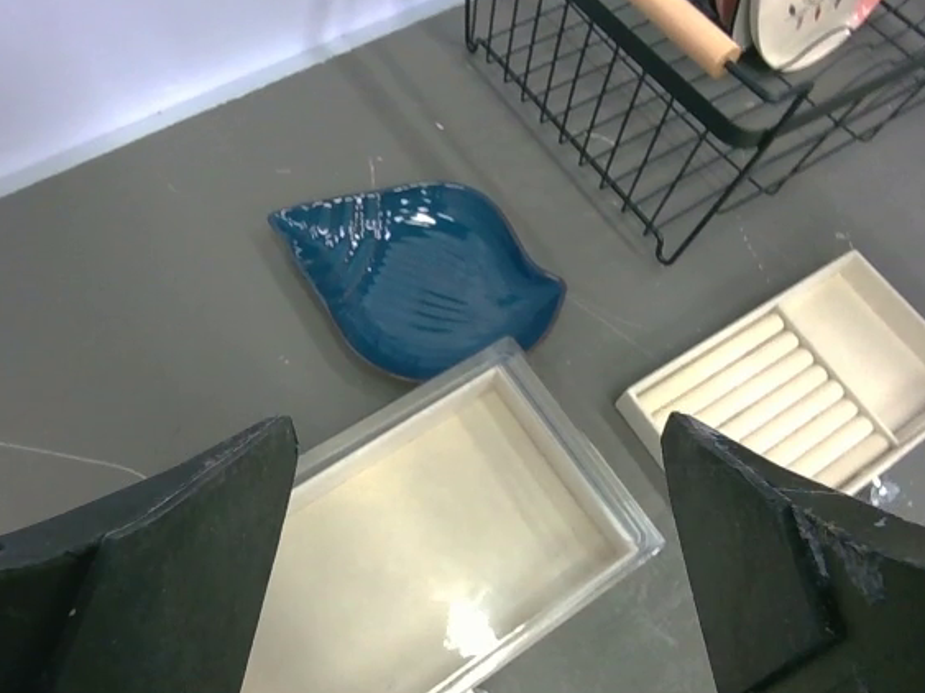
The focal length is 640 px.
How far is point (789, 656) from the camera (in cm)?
8.9
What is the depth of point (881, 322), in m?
0.488
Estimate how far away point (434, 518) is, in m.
0.369
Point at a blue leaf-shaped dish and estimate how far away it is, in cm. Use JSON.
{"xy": [421, 271], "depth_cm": 47.1}
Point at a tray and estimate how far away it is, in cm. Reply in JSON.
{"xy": [457, 523], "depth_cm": 36.9}
